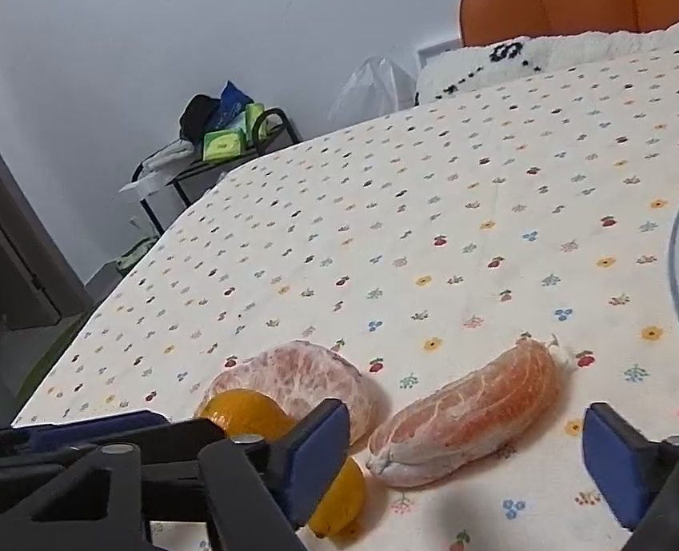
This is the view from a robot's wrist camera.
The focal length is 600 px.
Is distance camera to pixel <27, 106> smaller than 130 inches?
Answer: yes
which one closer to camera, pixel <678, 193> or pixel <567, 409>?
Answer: Pixel <567, 409> is closest.
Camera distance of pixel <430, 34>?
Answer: I'd say 65.3 inches.
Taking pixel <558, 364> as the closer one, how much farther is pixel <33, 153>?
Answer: 92.6 inches more distance.
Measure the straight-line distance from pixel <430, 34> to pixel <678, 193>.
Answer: Straight line: 61.7 inches.
